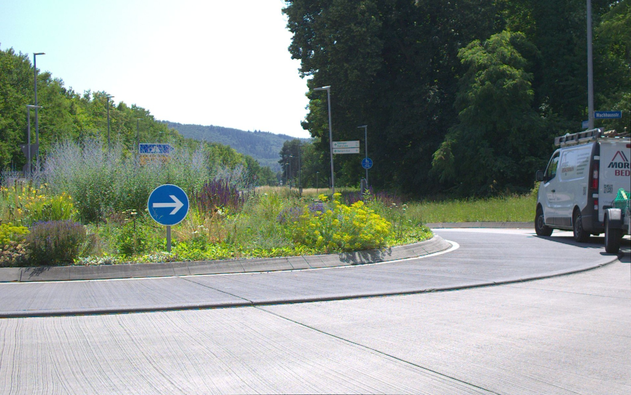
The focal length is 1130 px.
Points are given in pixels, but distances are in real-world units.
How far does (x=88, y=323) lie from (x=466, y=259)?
792cm

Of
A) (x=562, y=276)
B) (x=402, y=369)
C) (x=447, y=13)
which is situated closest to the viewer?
(x=402, y=369)

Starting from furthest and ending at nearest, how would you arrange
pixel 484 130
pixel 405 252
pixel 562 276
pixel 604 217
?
1. pixel 484 130
2. pixel 604 217
3. pixel 405 252
4. pixel 562 276

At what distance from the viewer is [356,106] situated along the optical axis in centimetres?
6603

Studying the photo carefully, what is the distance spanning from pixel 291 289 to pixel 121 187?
6.96 meters

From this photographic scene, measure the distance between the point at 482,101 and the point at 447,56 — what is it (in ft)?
34.8

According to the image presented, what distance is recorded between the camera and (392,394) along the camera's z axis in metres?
7.72

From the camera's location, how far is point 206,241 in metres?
16.0

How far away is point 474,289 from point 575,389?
555 cm

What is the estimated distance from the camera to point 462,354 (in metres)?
9.32

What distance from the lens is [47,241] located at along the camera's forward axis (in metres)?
14.8

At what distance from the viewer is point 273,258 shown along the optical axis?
621 inches

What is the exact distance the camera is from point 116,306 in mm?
12050

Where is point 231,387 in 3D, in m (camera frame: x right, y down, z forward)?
(-0.58, 1.37, 8.01)

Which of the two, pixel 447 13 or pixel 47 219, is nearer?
pixel 47 219

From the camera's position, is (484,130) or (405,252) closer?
(405,252)

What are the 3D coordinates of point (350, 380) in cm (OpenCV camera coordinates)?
(27, 135, 817)

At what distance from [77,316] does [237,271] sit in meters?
3.84

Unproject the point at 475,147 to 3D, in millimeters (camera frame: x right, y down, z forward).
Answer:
(7849, -2179, 54495)

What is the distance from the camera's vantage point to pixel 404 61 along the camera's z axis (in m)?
69.3

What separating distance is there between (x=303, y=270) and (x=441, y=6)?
47883mm

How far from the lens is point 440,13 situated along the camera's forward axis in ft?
208
